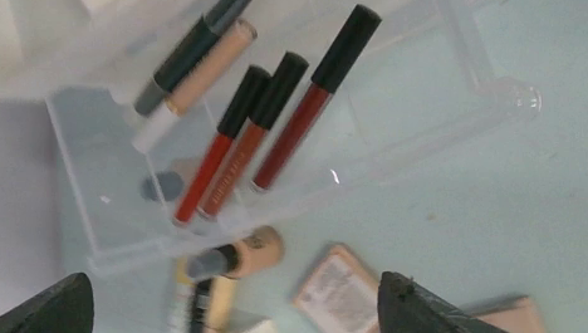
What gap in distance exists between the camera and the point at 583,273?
0.341 m

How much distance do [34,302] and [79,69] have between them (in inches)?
7.16

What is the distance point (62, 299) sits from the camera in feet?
0.384

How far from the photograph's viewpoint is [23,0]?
29.2 cm

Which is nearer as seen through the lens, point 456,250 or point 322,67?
point 322,67

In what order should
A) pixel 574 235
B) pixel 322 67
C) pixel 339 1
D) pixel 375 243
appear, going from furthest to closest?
pixel 375 243
pixel 574 235
pixel 339 1
pixel 322 67

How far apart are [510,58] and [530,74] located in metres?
0.016

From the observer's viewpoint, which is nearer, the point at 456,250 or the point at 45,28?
the point at 45,28

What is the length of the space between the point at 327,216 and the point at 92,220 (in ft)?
1.005

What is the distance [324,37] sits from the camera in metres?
0.285

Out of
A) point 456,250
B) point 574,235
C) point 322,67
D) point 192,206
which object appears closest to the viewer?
point 322,67

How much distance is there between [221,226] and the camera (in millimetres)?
308

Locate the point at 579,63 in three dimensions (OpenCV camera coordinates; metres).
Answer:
(0.165, -0.059, 0.338)

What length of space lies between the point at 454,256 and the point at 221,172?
0.183 m

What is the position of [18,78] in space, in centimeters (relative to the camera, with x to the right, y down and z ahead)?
(-14.1, -4.5, 26.7)

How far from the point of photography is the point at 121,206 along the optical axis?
22.41 inches

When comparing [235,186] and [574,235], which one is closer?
[235,186]

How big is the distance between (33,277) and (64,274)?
0.038 meters

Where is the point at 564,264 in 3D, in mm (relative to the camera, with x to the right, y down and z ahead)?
(166, 62, 346)

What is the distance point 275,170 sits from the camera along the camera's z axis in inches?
11.05

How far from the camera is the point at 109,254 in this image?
57.7cm

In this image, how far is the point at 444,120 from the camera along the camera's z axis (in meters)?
0.377

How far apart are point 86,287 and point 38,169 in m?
0.543
